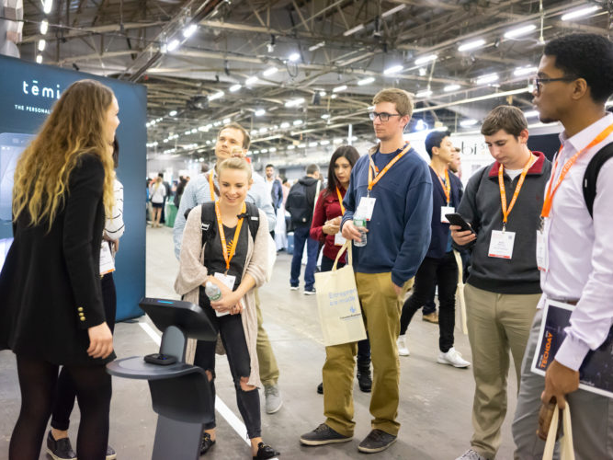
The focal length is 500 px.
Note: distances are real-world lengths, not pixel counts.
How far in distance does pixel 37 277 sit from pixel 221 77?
13857 mm

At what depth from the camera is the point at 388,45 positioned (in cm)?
1193

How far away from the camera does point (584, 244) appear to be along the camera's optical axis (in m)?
1.30

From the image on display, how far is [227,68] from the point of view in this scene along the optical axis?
12467mm

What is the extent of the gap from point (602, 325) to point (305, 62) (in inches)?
486

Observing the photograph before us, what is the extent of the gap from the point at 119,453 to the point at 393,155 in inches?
77.7

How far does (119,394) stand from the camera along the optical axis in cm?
313

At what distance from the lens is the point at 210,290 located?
2000 mm

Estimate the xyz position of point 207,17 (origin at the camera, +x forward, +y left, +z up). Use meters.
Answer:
(8.48, 1.69, 3.63)

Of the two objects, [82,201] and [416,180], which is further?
[416,180]

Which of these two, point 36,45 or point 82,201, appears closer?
point 82,201

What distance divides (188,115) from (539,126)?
15980mm

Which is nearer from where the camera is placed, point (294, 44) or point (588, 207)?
point (588, 207)

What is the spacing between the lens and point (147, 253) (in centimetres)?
975

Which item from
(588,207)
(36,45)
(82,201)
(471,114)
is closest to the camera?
(588,207)

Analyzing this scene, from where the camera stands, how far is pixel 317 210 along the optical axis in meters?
3.71

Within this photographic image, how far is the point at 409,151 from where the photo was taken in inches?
97.5

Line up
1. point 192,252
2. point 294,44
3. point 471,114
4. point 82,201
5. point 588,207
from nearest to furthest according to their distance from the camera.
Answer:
1. point 588,207
2. point 82,201
3. point 192,252
4. point 294,44
5. point 471,114

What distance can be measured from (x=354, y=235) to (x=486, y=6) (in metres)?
9.41

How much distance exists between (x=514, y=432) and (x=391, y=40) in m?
11.3

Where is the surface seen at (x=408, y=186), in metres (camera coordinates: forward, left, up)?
(2.42, -0.49, 0.21)

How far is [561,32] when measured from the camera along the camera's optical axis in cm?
1034

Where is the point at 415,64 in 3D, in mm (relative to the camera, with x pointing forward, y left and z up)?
(12489, -2737, 4130)
